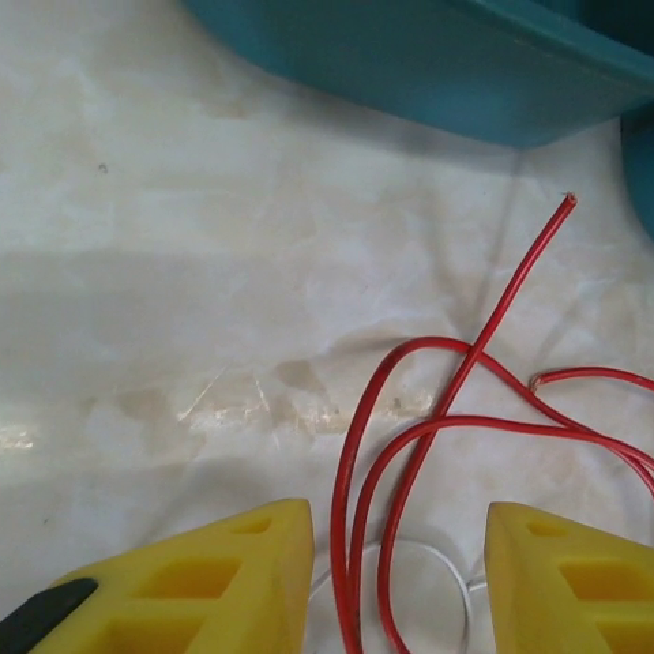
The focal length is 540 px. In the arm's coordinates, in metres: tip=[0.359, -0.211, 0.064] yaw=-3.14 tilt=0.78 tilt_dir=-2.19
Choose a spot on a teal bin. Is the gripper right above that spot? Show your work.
Teal bin: at (521, 74)
Where the gripper would land: (303, 491)
Offset right in the picture ~ 0.026 m
Offset up in the picture ~ 0.093 m
Picture right, in the arm's axes = (cos(yaw), sin(yaw)) = (cos(-3.14), sin(-3.14)) = (-1.000, -0.002)
Picture up, in the arm's axes = (-sin(yaw), cos(yaw)) = (0.002, -1.000)
Move = offset right * picture right + offset up * picture up = 0.026 * (-1.000, -0.002) + 0.093 * (0.002, -1.000) = (-0.026, -0.093) m
Target = tip + move = (0.359, -0.211) + (-0.026, -0.093) = (0.333, -0.304) m
Distance to move = sqrt((-0.026)**2 + (-0.093)**2) = 0.097 m
Lined up (within 0.02 m)? 0.097 >= 0.02, so no
